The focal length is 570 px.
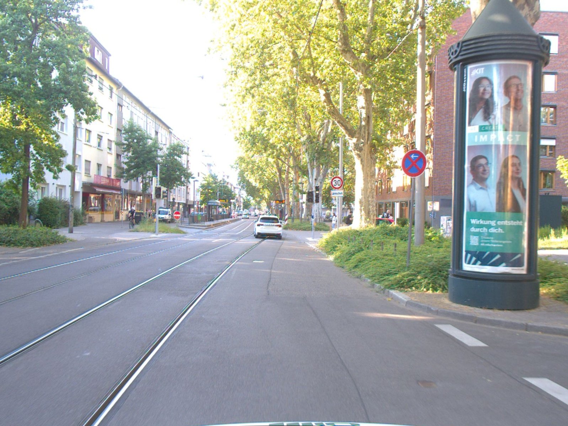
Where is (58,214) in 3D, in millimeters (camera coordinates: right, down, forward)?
(-16200, 140, 41186)

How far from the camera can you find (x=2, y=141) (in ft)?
79.2

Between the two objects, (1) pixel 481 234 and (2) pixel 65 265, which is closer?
(1) pixel 481 234

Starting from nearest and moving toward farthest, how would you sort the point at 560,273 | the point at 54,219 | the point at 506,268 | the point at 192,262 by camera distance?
the point at 506,268, the point at 560,273, the point at 192,262, the point at 54,219

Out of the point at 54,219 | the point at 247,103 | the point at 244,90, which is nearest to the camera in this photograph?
the point at 244,90

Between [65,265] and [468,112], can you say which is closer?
[468,112]

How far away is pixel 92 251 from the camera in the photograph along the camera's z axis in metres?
21.6

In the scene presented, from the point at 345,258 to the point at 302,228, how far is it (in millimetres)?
33078

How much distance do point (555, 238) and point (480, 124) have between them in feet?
77.9

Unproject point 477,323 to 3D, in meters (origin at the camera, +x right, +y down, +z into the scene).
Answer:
(2.95, 1.61, 8.75)

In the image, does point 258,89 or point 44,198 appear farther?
point 44,198

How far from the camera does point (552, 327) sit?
27.1 feet

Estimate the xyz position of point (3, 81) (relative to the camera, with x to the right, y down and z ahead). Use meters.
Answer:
(-12.26, -5.49, 25.01)

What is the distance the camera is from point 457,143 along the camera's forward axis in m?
10.1

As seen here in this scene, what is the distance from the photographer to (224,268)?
16185 mm

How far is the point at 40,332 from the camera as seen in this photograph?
23.7 feet

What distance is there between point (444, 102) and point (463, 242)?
47.9 meters

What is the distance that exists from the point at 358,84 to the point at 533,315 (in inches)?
840

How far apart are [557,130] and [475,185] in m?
51.9

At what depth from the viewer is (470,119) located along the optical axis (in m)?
9.89

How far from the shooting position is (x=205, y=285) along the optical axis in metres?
12.2

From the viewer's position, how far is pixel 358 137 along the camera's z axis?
28025 mm

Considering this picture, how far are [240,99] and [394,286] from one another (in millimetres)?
22027
